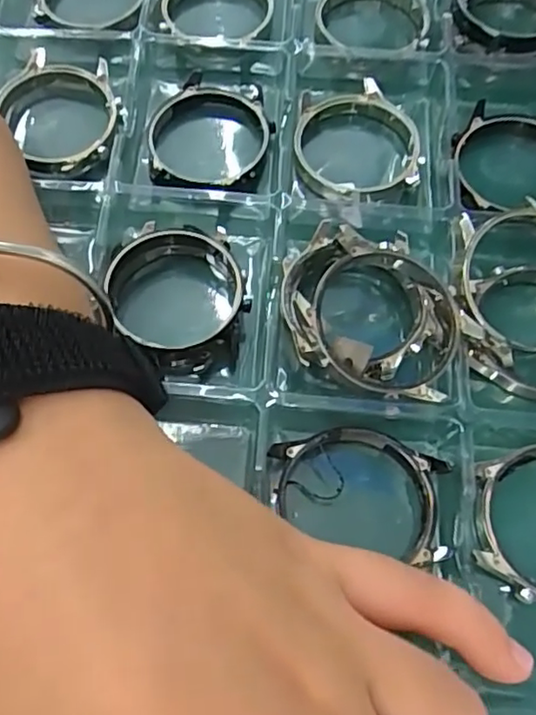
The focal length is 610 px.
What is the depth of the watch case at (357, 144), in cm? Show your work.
Edge pixels: (293, 137), (419, 137)
True span ≈ 4.7 cm
Span in pixels = 419 - 293 = 126 px
Distance from the camera = focal length · true span / span in pixels = 610 · 4.7 / 126 = 22.8 cm
